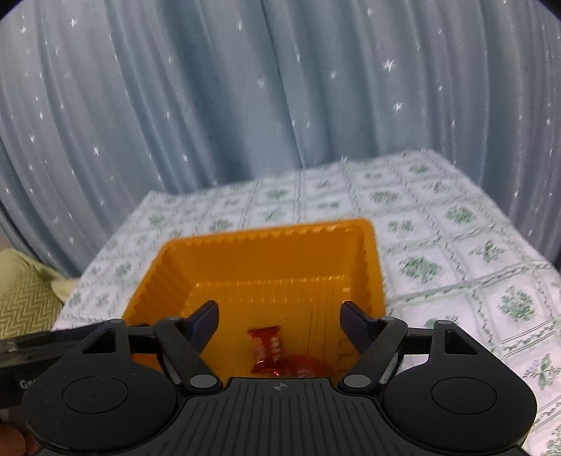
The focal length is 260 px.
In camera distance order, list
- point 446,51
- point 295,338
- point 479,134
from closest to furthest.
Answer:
point 295,338 < point 446,51 < point 479,134

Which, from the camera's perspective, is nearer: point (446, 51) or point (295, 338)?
point (295, 338)

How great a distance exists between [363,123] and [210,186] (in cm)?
44.5

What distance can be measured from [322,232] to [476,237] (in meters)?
0.22

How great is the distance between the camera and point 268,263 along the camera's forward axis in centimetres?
31.8

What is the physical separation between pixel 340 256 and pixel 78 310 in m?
0.48

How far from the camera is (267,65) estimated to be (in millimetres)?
467

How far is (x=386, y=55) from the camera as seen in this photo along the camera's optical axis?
0.43 m

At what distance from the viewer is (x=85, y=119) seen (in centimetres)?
54.7

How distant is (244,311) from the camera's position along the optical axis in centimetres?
30.6

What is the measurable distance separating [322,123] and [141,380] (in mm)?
628

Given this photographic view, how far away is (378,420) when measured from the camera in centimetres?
4.2

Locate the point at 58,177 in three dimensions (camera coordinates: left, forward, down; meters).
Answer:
(0.778, 0.654, -0.228)

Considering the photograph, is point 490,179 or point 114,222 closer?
point 490,179

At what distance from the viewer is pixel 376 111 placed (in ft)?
1.76

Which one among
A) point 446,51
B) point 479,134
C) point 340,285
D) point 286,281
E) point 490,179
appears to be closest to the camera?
point 340,285

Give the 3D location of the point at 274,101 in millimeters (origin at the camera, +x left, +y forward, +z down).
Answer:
(12, 523, -311)

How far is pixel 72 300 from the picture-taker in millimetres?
411

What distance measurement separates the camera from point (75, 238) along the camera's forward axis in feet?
2.81

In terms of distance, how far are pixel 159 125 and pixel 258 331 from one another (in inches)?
23.45

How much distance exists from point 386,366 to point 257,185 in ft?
1.83

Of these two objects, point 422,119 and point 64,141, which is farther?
point 64,141

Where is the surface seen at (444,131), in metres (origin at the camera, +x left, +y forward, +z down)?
(-0.449, 0.566, -0.302)
